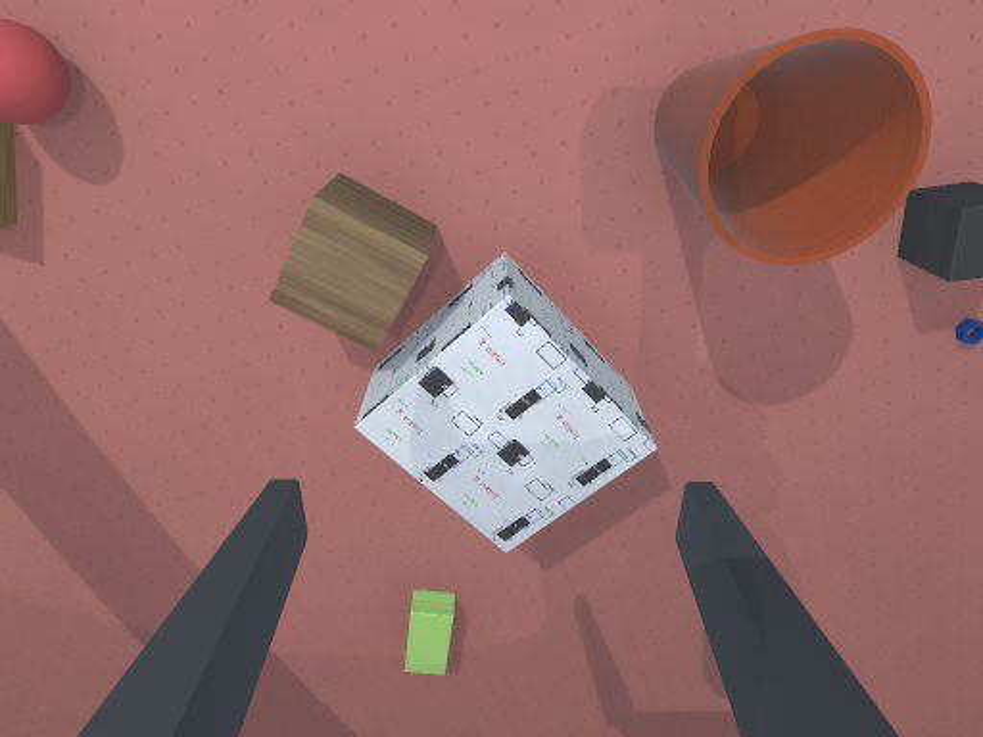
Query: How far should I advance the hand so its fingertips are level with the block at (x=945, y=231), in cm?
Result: 19.3 centimetres.
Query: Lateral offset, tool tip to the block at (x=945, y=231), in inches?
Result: Right by 8.5 inches.
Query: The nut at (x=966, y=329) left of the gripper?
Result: No.
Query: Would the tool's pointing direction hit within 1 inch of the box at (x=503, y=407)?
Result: No.
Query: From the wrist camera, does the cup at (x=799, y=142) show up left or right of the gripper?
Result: Right.
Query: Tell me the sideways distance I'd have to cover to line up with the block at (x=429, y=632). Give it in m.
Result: Left by 0.045 metres.
